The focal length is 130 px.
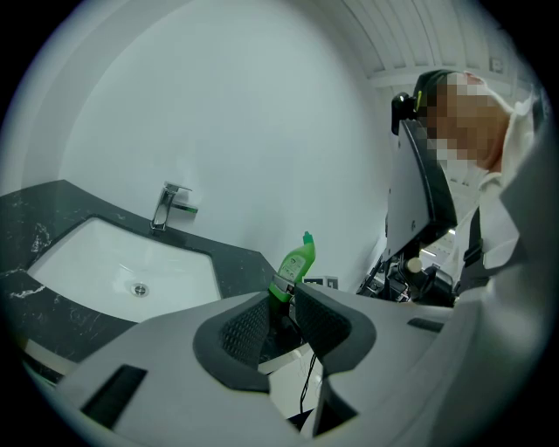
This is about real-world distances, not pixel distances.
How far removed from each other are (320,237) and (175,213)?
0.968 metres

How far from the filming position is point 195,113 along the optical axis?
0.354 m

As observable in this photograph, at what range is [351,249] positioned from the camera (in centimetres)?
154.7

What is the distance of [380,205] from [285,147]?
74.21 inches

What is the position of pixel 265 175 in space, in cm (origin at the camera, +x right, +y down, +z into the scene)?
(-7.1, -22.0, 61.1)

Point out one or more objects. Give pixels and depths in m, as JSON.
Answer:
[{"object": "bottle", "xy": [296, 264], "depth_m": 0.388}]

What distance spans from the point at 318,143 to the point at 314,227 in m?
0.565

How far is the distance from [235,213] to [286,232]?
0.347 m

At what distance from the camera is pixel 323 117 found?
669 mm

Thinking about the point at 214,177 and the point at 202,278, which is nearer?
the point at 202,278

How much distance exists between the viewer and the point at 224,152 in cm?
47.3

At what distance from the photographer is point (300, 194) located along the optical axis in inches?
30.17

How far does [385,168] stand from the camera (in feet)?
4.861

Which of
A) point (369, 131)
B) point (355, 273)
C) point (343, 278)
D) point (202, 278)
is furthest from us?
point (355, 273)

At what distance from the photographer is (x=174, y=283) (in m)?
0.254

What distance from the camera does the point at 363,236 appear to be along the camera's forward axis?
1.679 m

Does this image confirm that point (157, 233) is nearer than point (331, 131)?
Yes

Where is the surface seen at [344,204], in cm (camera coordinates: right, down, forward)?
(56.0, -14.9, 109.0)
